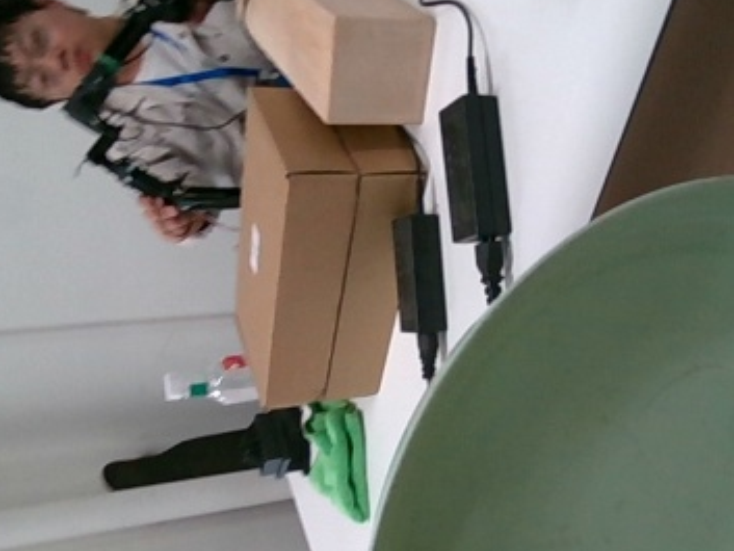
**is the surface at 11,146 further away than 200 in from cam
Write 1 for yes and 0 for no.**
0

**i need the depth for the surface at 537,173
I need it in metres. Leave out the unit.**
0.563

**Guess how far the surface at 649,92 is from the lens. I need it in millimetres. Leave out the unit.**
441

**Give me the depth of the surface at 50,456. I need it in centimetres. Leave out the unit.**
262.3

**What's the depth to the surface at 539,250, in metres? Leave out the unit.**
0.563

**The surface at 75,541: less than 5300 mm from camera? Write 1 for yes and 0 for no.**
1

